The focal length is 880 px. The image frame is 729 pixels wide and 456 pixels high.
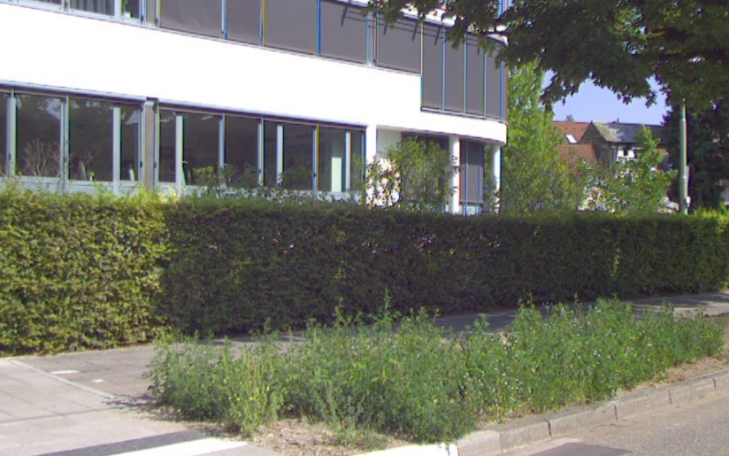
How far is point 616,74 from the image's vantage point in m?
11.3

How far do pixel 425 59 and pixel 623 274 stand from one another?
10.0 metres

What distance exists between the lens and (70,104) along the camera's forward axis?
2112cm

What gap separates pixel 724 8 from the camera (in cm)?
1265

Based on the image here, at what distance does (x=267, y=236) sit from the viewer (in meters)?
11.3

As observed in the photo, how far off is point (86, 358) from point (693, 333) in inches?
269

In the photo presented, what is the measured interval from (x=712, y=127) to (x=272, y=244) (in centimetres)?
5419

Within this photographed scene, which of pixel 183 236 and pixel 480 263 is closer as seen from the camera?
pixel 183 236

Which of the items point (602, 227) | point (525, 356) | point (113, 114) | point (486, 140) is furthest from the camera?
point (486, 140)

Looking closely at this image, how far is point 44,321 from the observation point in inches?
363

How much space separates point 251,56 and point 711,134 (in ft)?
153

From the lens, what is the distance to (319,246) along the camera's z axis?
470 inches

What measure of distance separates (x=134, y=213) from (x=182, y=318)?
140cm

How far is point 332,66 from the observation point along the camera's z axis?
2282 cm

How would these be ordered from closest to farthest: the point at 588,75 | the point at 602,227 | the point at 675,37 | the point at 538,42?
the point at 588,75 → the point at 538,42 → the point at 675,37 → the point at 602,227

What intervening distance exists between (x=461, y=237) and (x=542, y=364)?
595 cm

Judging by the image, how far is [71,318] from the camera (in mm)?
9449

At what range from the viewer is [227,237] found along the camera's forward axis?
1086 cm

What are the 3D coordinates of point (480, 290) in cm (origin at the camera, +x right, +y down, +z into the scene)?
(185, 98, 1446)

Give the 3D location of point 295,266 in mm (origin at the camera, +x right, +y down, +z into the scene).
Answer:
(-934, 501, 11690)

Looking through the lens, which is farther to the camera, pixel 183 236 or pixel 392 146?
pixel 392 146

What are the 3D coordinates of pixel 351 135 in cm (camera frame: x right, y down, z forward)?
(-39, -244, 2412)

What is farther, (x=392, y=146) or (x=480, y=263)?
(x=392, y=146)
